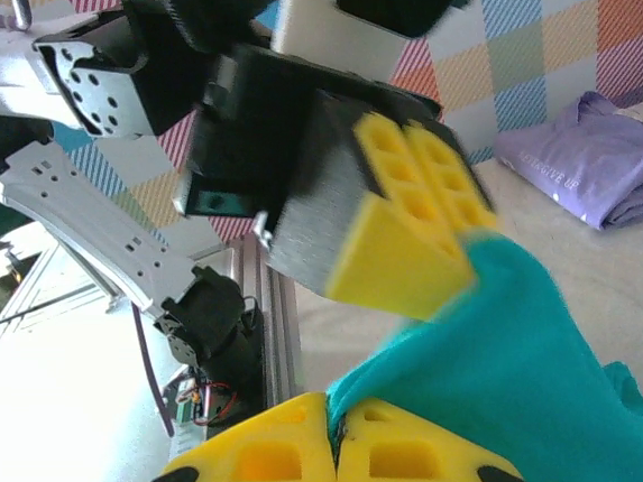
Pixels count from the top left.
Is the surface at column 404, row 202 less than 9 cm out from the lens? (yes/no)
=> no
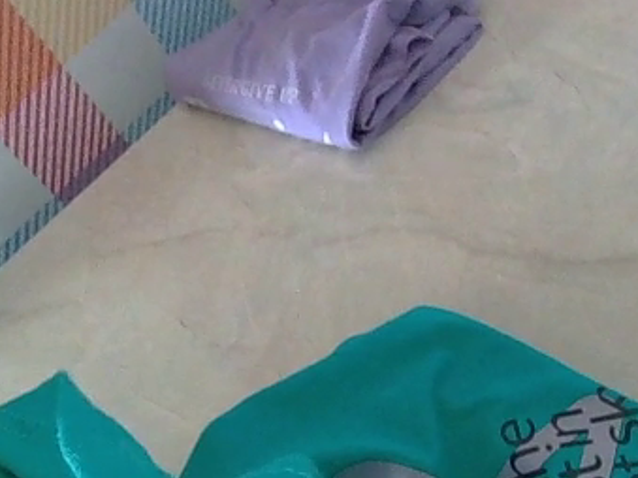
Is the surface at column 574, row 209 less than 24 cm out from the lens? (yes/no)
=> no
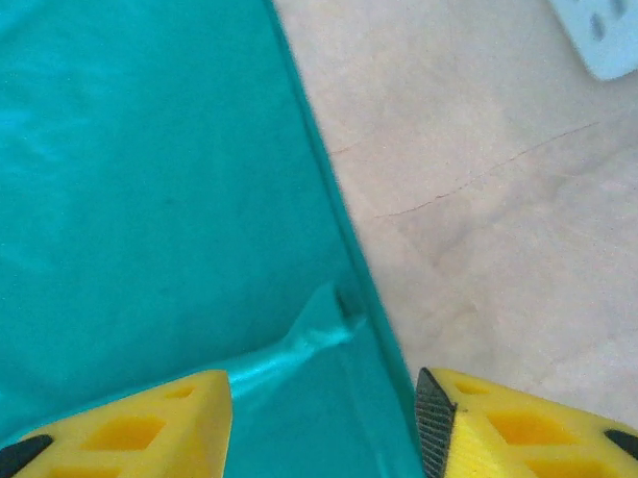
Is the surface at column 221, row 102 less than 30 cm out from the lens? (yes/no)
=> yes
